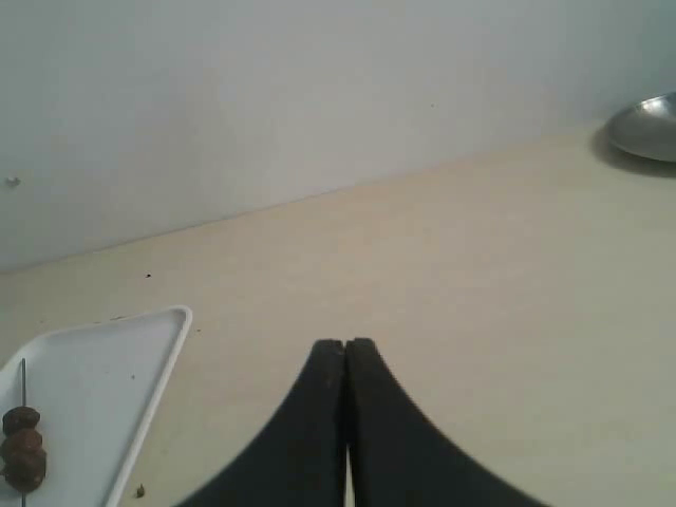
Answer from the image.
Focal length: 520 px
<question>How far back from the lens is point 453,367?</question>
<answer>37.3cm or so.</answer>
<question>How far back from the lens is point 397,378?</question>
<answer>37.6cm or so.</answer>
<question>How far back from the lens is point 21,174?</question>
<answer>64.4cm or so.</answer>
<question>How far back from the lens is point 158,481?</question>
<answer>35.2cm or so.</answer>
